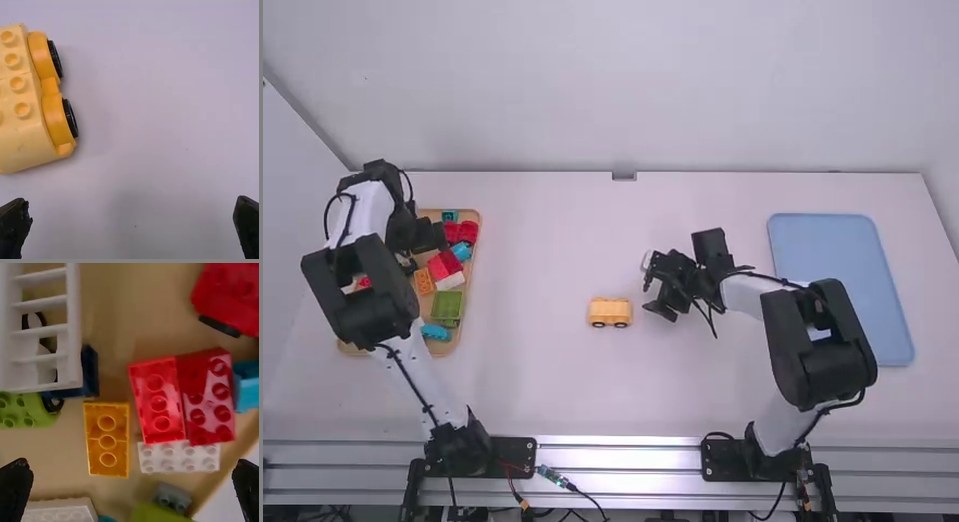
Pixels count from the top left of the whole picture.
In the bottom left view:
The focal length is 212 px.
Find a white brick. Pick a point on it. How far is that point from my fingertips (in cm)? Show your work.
Where the fingertips would meet: pixel (131, 470), depth ≈ 9.5 cm
White brick: pixel (178, 457), depth ≈ 17.2 cm
Ahead = object depth − fingertip depth = 17.2 − 9.5 = 7.7 cm
Right of the fingertips ≈ 3.9 cm
Down from the fingertips ≈ 1.7 cm
Straight-line distance = √(ahead² + right² + down²) = √(7.7² + 3.9² + 1.7²) = 8.8 cm
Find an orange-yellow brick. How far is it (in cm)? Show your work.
Position in the image: (106, 440)
Opposite edges: (85, 439), (129, 439)
Size in pixels = 129 − 85 = 44 px
Real size ≈ 3.3 cm
Distance from the camera = focal length × real size / size in pixels = 212 × 3.3 / 44 = 15.9 cm
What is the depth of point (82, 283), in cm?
13.6
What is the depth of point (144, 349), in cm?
14.9
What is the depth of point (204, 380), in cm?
13.5
